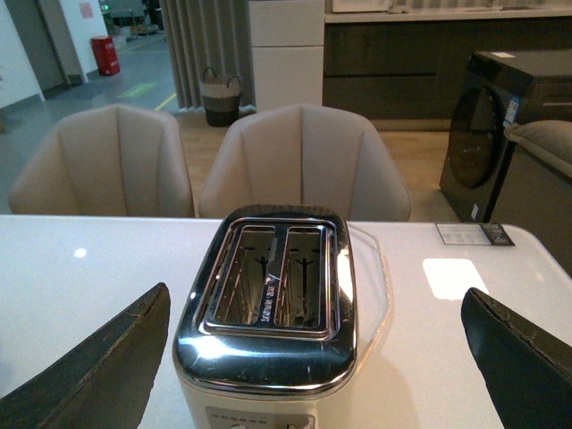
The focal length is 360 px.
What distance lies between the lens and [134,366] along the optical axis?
0.263 ft

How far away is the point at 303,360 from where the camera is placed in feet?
0.878

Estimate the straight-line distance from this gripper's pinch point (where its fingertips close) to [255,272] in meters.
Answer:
0.326

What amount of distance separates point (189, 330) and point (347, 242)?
189mm

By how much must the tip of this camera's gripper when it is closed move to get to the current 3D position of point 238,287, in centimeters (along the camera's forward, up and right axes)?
(26.6, -4.8, -5.7)

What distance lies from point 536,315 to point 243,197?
2.084ft

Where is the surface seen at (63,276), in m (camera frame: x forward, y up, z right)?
(0.636, -0.104, -0.400)

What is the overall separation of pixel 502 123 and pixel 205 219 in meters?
1.474

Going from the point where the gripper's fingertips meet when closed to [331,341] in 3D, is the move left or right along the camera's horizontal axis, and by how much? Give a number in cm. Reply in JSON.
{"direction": "right", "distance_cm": 2.8}

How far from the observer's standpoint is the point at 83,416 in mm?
64

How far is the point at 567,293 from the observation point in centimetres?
58.3

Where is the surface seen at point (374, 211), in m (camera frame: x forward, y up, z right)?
(0.862, 0.018, 0.213)

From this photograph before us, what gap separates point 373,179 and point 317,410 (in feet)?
2.163

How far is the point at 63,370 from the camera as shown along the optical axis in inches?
2.64

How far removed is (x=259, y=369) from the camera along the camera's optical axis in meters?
0.264

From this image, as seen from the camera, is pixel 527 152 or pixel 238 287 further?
pixel 527 152

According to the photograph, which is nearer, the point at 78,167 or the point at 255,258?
the point at 255,258

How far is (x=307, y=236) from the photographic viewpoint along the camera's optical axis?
41.8 cm

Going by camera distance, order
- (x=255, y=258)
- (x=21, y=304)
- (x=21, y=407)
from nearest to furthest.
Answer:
(x=21, y=407) → (x=255, y=258) → (x=21, y=304)

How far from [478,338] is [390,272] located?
55.4cm

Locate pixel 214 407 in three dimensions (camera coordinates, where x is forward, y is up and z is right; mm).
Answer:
(274, -146, -56)

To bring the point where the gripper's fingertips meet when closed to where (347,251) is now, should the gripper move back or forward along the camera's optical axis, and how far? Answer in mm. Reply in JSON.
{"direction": "forward", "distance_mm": 280}

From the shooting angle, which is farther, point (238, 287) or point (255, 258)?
point (255, 258)

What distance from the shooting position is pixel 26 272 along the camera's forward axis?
0.648m

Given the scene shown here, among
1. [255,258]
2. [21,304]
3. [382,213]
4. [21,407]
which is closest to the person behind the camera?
[21,407]

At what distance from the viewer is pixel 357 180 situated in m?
0.890
